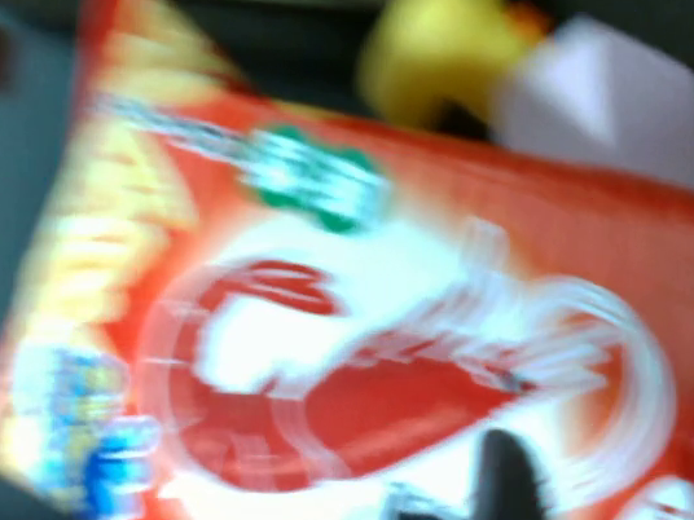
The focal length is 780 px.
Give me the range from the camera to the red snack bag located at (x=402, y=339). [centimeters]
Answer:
14.1
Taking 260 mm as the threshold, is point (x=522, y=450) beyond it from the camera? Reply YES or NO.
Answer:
NO
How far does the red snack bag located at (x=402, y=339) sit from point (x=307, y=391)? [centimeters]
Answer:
2.1
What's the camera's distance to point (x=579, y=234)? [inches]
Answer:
5.5
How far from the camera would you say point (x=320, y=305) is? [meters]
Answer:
0.146
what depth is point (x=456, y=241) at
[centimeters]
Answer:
14.0
